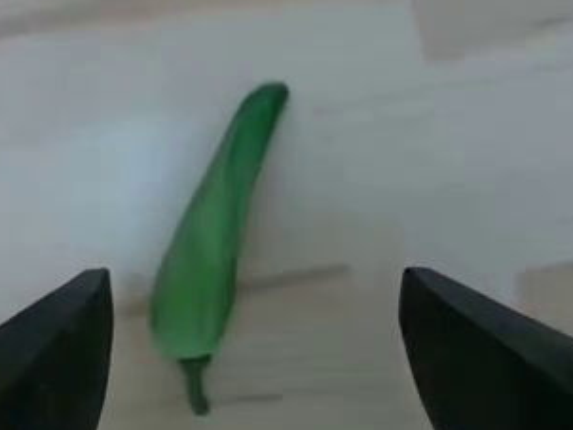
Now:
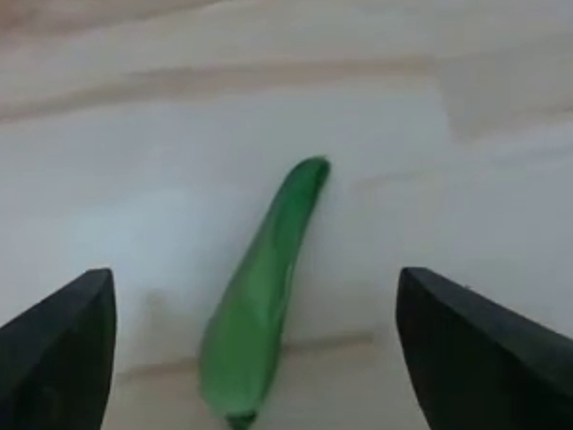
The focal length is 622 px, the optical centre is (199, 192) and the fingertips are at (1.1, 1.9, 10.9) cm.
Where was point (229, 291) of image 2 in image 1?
[180, 231]
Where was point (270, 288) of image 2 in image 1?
[223, 225]
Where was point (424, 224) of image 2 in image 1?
[390, 151]
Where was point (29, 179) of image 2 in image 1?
out of view
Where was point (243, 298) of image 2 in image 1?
[195, 238]
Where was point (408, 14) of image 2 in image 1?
out of view
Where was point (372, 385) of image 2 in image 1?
[340, 319]
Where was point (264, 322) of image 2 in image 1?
[217, 261]
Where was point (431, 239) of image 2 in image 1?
[398, 167]
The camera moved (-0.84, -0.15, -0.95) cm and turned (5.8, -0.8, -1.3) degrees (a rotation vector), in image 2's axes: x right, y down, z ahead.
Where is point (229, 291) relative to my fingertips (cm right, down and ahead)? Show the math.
In image 1: (180, 231)
Lens distortion: small
Corrected for the turn = (180, 231) rotated by (-5.8, 0.8, 1.3) degrees = (187, 294)
Shift in x = 187 - 229 = -42 px
Pixels from centre = 187 - 199 = -12 px
Depth = (focal length * move right - pixels from centre * move ahead) / shift = (622 * (-0.84) - (-12) * (-0.95)) / (-42) = (-522.48 - 11.4) / (-42) = -533.88 / (-42) = 12.7 cm
Right of the camera = (x - centre x) * depth / focal length = (229 - 199) * 12.7 / 622 = 0.6 cm
Down from the camera = (y - centre y) * depth / focal length = (291 - 192) * 12.7 / 622 = 2.0 cm
From the fingertips = (right, down, depth) - fingertips = (0.6, 2.0, 12.7) - (1.1, 1.9, 10.9) = (-0.5, 0.1, 1.8) cm
If I closed now, would that point be between the fingertips? no
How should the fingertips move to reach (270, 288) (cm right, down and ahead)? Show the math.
In image 1: (223, 225)
Lens distortion: small
Corrected for the turn = (223, 225) rotated by (-5.8, 0.8, 1.3) degrees = (231, 289)
Shift in x = 231 - 270 = -39 px
Pixels from centre = 231 - 199 = 32 px
Depth = (focal length * move right - pixels from centre * move ahead) / shift = (622 * (-0.84) - 32 * (-0.95)) / (-39) = (-522.48 - (-30.4)) / (-39) = -492.08 / (-39) = 12.6 cm
Right of the camera = (x - centre x) * depth / focal length = (270 - 199) * 12.6 / 622 = 1.4 cm
Down from the camera = (y - centre y) * depth / focal length = (288 - 192) * 12.6 / 622 = 1.9 cm
From the fingertips = (right, down, depth) - fingertips = (1.4, 1.9, 12.6) - (1.1, 1.9, 10.9) = (0.3, 0.0, 1.7) cm
If I closed now, would that point be between the fingertips? no
